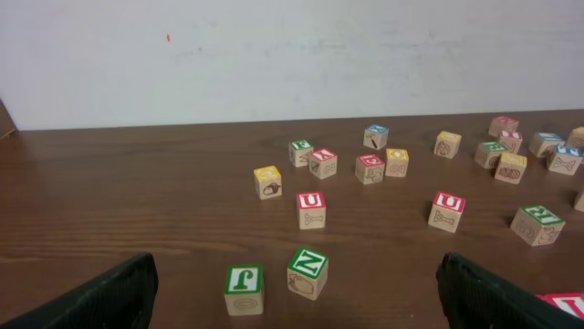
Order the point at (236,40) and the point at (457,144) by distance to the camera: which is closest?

point at (457,144)

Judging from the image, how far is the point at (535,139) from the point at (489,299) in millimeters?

529

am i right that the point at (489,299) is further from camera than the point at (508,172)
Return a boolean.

false

